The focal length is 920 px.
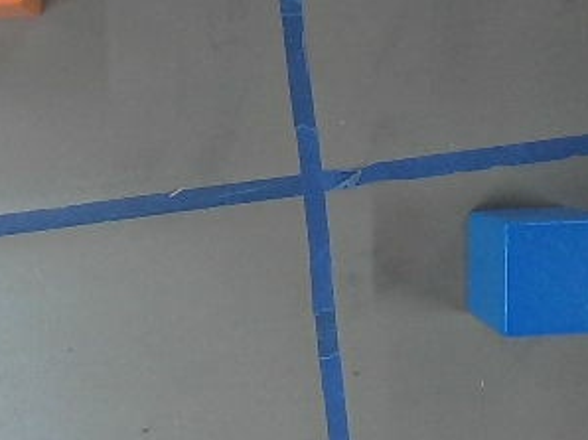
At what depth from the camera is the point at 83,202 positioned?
42.4 cm

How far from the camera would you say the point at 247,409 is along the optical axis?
1.456 feet

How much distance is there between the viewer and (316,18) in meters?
0.428

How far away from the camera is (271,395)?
0.445 meters

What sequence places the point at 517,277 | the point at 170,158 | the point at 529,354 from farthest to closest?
the point at 529,354 > the point at 170,158 > the point at 517,277

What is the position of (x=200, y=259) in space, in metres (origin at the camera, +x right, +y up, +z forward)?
(-0.044, -0.019, 0.433)

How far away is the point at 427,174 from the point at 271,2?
0.107m

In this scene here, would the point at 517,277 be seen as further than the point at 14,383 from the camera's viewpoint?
No

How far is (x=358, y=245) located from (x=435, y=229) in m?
0.037

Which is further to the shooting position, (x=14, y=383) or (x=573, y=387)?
(x=573, y=387)

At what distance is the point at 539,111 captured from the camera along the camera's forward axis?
1.461 feet

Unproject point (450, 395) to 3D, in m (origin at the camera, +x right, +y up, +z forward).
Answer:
(0.076, -0.086, 0.455)

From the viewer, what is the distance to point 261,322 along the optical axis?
0.440 m

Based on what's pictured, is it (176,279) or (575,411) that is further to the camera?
(575,411)

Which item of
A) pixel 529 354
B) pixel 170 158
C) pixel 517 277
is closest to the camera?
pixel 517 277

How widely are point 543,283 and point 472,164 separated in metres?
0.072

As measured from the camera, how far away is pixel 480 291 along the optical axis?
430 mm

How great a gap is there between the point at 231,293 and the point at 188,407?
0.061 meters

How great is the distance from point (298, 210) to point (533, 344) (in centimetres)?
13.2

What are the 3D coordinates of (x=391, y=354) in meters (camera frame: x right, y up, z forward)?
(0.047, -0.065, 0.450)

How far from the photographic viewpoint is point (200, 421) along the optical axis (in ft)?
1.450

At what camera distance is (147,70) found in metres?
0.421

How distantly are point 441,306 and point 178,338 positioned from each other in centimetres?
12.6
